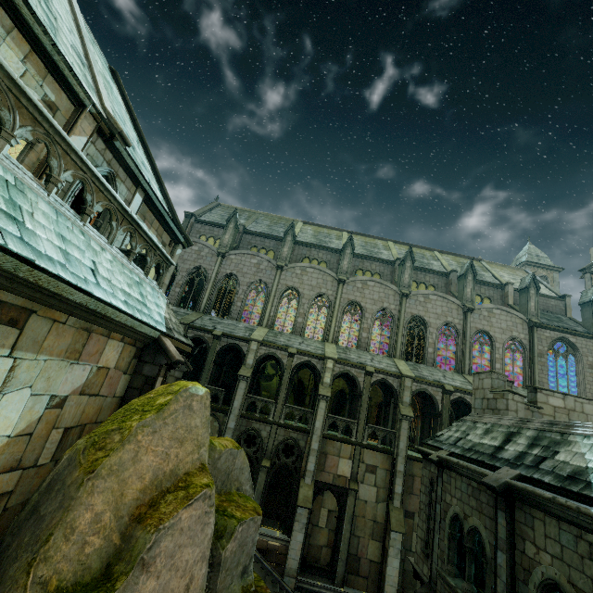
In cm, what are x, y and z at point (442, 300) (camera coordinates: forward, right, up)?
(2814, 1385, -40)

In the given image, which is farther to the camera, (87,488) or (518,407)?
(518,407)

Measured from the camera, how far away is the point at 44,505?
14.1ft

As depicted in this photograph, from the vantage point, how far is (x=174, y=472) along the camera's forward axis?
533cm

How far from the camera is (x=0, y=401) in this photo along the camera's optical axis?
14.6 ft

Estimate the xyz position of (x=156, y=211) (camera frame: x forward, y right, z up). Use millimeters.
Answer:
(12766, -6044, 3650)

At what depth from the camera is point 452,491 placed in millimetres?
10312

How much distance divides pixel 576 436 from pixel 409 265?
74.7 ft

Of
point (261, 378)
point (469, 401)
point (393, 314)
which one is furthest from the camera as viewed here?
point (261, 378)

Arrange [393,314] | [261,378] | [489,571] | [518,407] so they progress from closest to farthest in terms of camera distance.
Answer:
[489,571] < [518,407] < [393,314] < [261,378]

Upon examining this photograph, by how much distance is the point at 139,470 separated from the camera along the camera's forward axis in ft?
16.0

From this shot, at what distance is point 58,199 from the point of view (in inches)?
225

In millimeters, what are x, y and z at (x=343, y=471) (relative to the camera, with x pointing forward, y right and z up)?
(20531, 3240, -12094)

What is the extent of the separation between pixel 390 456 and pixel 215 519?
1855cm

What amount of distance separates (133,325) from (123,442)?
277 cm

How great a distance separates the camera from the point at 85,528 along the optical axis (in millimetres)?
4062

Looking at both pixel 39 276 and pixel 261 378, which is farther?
pixel 261 378

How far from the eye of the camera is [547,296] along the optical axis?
31500mm

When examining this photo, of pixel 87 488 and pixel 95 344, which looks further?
pixel 95 344

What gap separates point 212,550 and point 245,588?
1344 millimetres

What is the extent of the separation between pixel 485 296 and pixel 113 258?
3509 centimetres

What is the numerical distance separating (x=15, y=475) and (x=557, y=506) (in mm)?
10442

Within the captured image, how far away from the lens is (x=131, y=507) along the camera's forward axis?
4574mm
